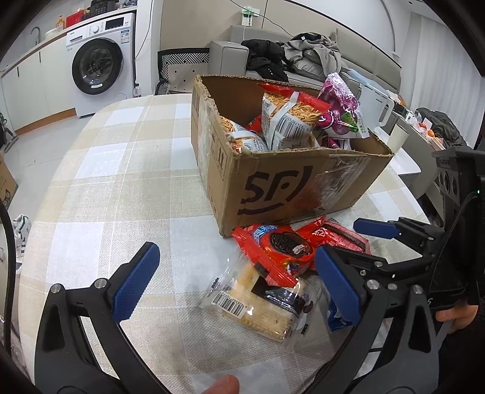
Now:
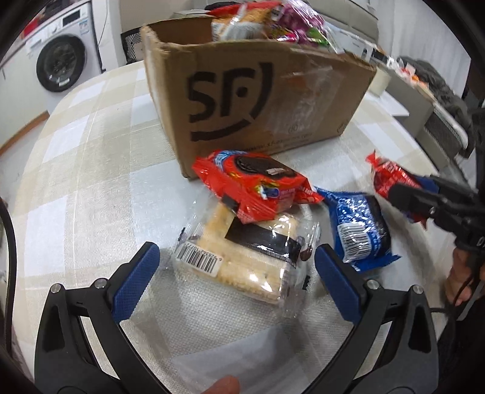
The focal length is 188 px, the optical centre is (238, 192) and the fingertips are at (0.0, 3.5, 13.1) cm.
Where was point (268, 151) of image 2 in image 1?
[291, 220]
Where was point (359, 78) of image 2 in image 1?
[375, 167]
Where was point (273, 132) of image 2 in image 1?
[298, 209]
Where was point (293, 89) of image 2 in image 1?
[322, 180]
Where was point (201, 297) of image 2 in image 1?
[223, 331]
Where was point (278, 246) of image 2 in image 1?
[289, 301]
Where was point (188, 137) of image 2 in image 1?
[235, 212]
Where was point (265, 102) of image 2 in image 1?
[299, 191]
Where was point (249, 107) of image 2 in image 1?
[286, 195]
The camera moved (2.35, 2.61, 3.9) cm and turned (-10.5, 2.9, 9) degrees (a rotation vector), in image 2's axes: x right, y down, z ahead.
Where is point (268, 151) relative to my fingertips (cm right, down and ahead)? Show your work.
Match in image 1: (291, 220)
Lens distortion: too large to triangulate
Estimated depth ≈ 17.9 cm
Right of the camera ≈ 2.9 cm
Down from the camera ≈ -4.1 cm
From the fingertips = (right, down, depth) - fingertips = (2.9, -4.1, 17.9) - (0.0, 3.5, 13.1) = (2.9, -7.6, 4.8) cm
Between the fingers? no
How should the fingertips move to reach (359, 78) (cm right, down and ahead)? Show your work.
Match in image 1: (375, 167)
Lens distortion: too large to triangulate
Estimated depth ≈ 12.6 cm
Right of the camera ≈ 11.6 cm
Down from the camera ≈ -11.0 cm
From the fingertips = (right, down, depth) - fingertips = (11.6, -11.0, 12.6) - (0.0, 3.5, 13.1) = (11.6, -14.5, -0.5) cm
Between the fingers? no
